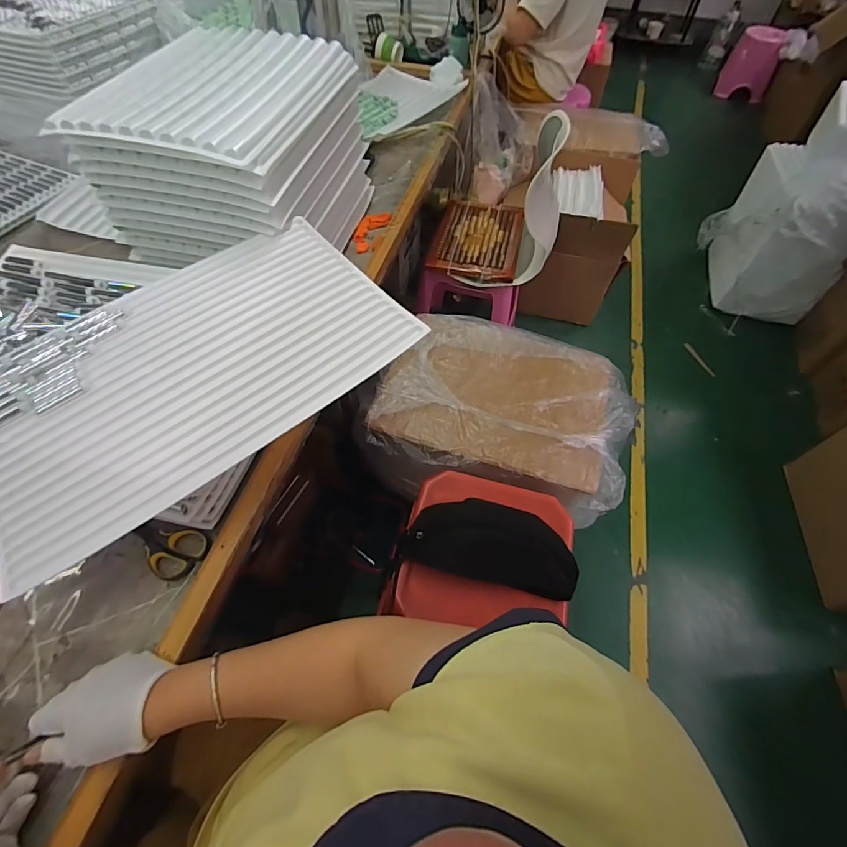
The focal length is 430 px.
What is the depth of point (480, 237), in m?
1.274
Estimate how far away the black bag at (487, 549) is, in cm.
71.7
